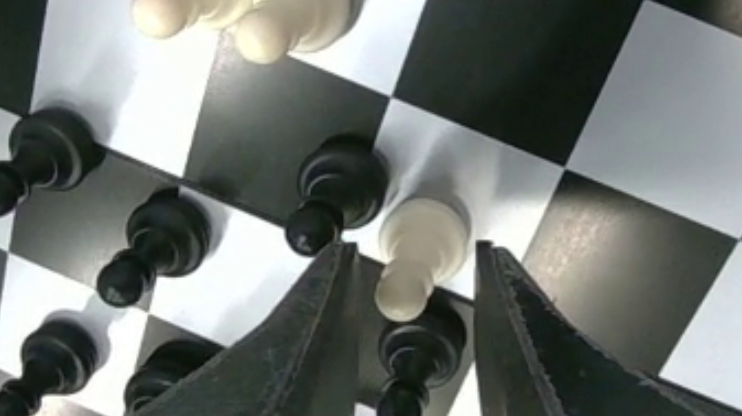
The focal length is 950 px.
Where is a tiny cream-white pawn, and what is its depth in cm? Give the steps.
Position in the image: (421, 230)
Edges: (421, 310), (425, 198)
Size in pixels = sqrt((425 - 421)^2 + (310 - 198)^2) = 112 px
True size ≈ 1.9 cm
Distance = focal length * true size / size in pixels = 950 * 1.9 / 112 = 16.1 cm
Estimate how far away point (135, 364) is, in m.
0.20
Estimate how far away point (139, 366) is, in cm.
19.8
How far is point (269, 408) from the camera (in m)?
0.08
